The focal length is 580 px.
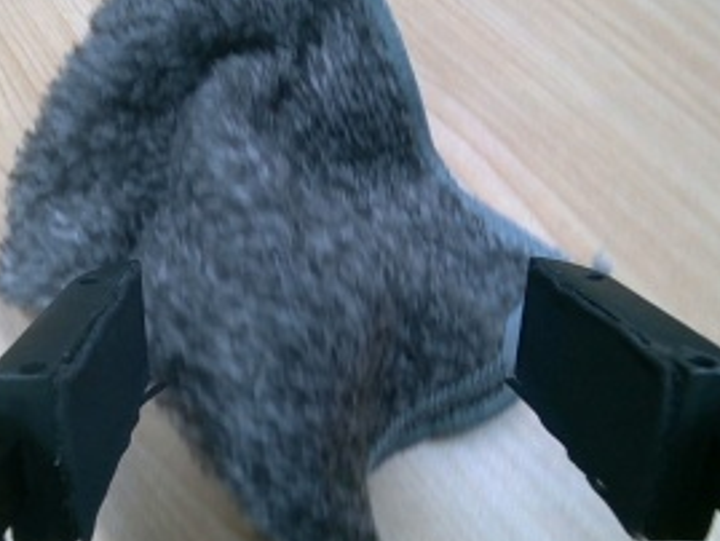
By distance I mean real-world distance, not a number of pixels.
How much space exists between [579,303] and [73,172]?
0.433 ft

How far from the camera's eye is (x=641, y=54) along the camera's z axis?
0.249 m

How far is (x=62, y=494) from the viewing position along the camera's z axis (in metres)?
0.064

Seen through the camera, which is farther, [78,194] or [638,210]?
[638,210]

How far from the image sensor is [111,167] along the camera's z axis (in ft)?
0.510

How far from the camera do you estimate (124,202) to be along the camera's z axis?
0.498 ft

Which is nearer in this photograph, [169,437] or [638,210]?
[169,437]

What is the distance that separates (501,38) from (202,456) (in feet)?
0.626

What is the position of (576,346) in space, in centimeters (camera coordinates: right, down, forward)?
(3.1, 1.1, 8.9)

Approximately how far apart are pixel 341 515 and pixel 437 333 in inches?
2.22

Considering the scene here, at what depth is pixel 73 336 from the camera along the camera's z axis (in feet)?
0.229

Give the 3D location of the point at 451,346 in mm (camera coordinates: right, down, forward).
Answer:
(23, 20, 159)

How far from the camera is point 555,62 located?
236 millimetres

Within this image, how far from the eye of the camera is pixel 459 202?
185 millimetres

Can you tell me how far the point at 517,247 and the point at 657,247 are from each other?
0.177 ft

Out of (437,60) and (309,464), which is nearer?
(309,464)

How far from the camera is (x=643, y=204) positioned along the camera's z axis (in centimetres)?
21.4

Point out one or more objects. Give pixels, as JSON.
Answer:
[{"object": "cloth", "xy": [293, 266]}]
